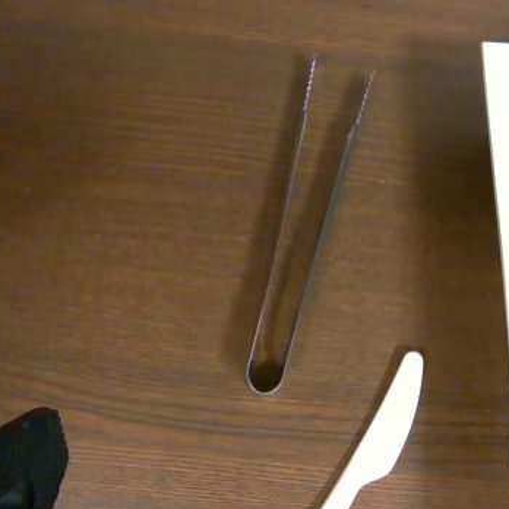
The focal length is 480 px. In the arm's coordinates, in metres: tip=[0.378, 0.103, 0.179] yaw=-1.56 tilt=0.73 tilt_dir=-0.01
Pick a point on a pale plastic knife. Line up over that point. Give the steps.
Pale plastic knife: at (370, 465)
Where the gripper would land: (282, 409)
Gap right in the image ~ 0.052 m
Gap up in the image ~ -0.031 m
Image right, in the arm's axes = (cos(yaw), sin(yaw)) = (cos(-1.56), sin(-1.56)) = (0.011, -1.000)
Image up, in the arm's axes = (-sin(yaw), cos(yaw)) = (1.000, 0.011)
Move = gap right * image right + gap up * image up = 0.052 * (0.011, -1.000) + (-0.031) * (1.000, 0.011) = (-0.030, -0.052) m
New position = tip + move = (0.378, 0.103) + (-0.030, -0.052) = (0.348, 0.051) m
Length of the move = sqrt((-0.030)**2 + (-0.052)**2) = 0.060 m
Lined up before moving (within 0.02 m)? 0.060 >= 0.02, so no
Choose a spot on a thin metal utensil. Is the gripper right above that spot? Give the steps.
Thin metal utensil: at (272, 367)
Where the gripper would land: (282, 409)
Gap right in the image ~ -0.006 m
Gap up in the image ~ 0.024 m
Image right, in the arm's axes = (cos(yaw), sin(yaw)) = (cos(-1.56), sin(-1.56)) = (0.011, -1.000)
Image up, in the arm's axes = (-sin(yaw), cos(yaw)) = (1.000, 0.011)
Move = gap right * image right + gap up * image up = -0.006 * (0.011, -1.000) + 0.024 * (1.000, 0.011) = (0.024, 0.006) m
New position = tip + move = (0.378, 0.103) + (0.024, 0.006) = (0.402, 0.109) m
Length of the move = sqrt(0.024**2 + 0.006**2) = 0.025 m
Lined up (within 0.02 m)? 0.025 >= 0.02, so no
